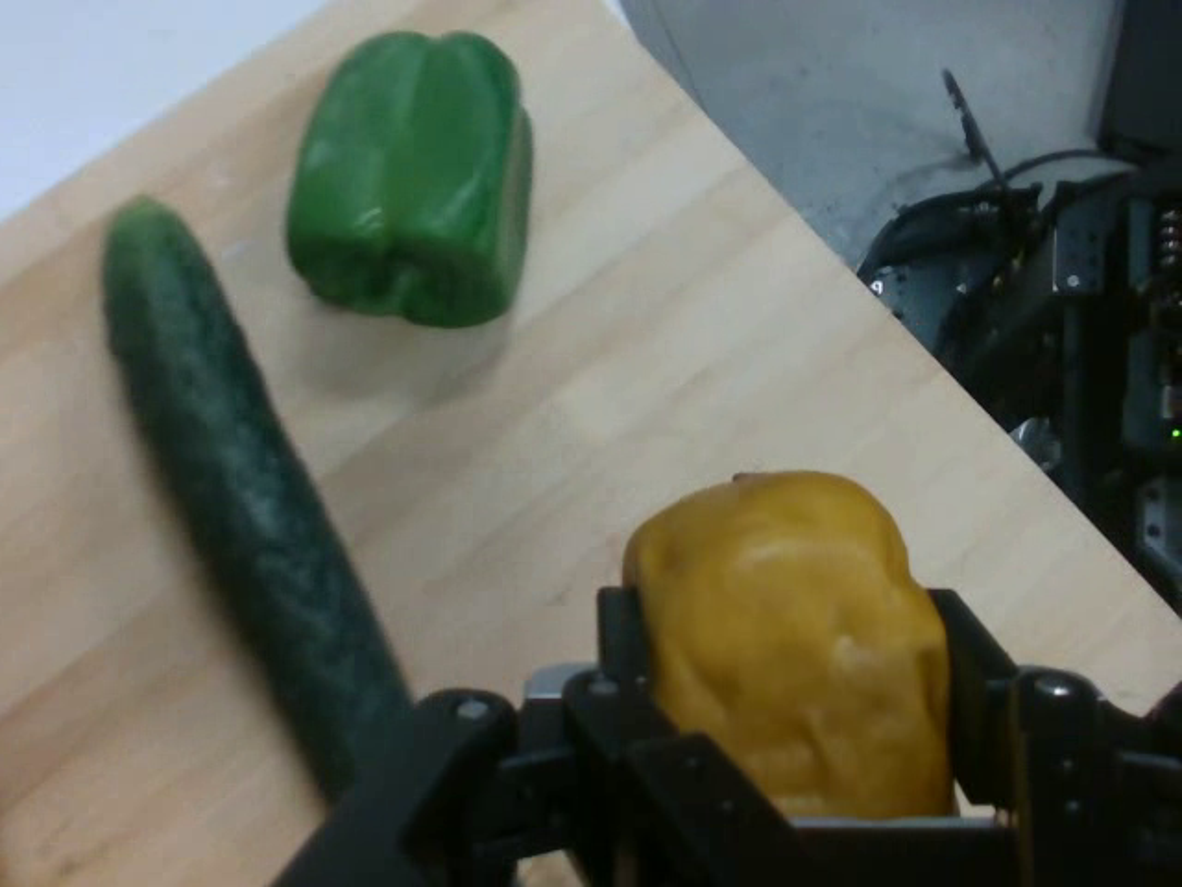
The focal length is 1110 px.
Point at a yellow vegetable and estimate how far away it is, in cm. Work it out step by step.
Position in the image: (791, 640)
Endpoints: (650, 652), (947, 640)
Size in the image = √((947 - 650)² + (652 - 640)²) = 297 px
Actual size ≈ 4.2 cm
Distance = focal length × actual size / size in the image = 1110 × 4.2 / 297 = 15.7 cm
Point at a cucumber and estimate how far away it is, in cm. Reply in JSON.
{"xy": [231, 492], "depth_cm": 31.4}
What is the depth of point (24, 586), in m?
0.341
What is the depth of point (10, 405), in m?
0.357
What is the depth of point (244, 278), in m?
0.371
